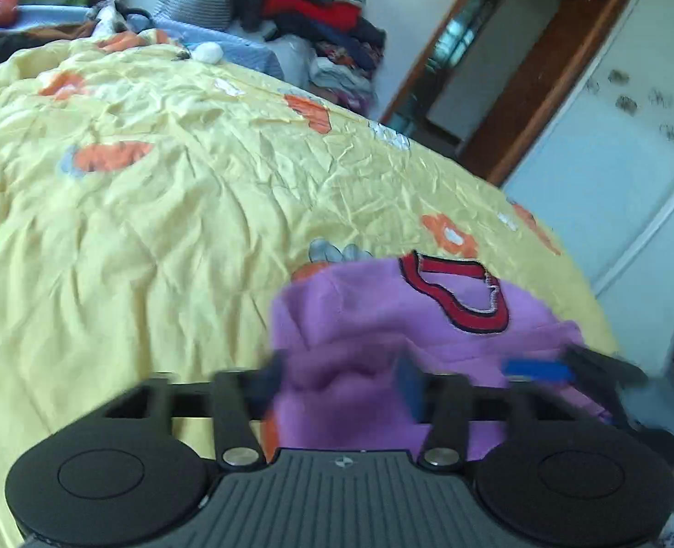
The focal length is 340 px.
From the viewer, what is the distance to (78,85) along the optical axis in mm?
296

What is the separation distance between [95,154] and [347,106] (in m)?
1.96

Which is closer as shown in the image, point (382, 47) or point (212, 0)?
point (212, 0)

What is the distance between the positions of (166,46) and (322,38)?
1371 millimetres

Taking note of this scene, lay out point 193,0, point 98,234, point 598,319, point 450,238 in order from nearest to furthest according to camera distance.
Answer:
point 98,234, point 450,238, point 598,319, point 193,0

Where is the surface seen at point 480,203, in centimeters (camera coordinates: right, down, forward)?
(28.1, -13.8, 62.3)

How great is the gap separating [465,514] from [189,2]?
1.92 metres

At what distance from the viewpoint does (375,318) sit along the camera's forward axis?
258 millimetres

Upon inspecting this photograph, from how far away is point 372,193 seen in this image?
1.429ft

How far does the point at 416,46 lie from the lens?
6.365 feet

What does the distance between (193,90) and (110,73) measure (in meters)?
0.14

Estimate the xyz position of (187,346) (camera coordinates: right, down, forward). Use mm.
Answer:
(-90, 43, 189)

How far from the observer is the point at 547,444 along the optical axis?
2.33 inches

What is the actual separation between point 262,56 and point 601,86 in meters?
1.33

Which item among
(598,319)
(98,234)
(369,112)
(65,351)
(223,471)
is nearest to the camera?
(223,471)

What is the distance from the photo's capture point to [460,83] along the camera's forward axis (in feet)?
11.05

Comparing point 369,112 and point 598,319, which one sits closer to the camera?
point 598,319

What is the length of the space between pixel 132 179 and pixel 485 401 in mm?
298

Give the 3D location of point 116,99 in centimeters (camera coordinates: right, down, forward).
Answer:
(-27.3, -21.6, 31.7)

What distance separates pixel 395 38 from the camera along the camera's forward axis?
1901 mm

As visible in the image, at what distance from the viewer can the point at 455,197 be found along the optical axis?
0.58 meters

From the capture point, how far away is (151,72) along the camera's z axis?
41.0 centimetres

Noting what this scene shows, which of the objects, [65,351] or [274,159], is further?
[274,159]
